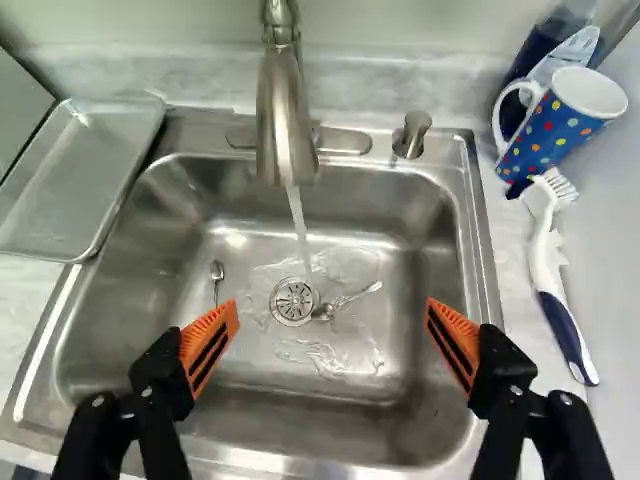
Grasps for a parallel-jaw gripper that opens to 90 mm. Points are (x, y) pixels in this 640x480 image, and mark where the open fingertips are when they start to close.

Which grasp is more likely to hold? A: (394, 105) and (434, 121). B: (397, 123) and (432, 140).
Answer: B

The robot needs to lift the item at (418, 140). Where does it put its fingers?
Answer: [[391, 125], [435, 143]]

